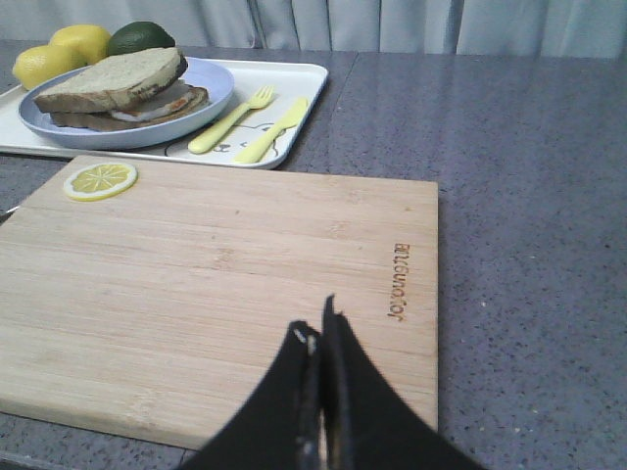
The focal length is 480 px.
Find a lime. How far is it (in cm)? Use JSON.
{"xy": [135, 36], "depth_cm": 61.2}
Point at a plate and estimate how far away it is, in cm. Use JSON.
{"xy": [206, 73], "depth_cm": 60.8}
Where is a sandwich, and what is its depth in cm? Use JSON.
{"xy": [131, 90], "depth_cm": 45.5}
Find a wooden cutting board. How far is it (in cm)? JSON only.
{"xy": [151, 299], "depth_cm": 30.2}
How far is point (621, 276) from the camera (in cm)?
32.6
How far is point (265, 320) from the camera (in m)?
0.284
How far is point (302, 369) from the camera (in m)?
0.088
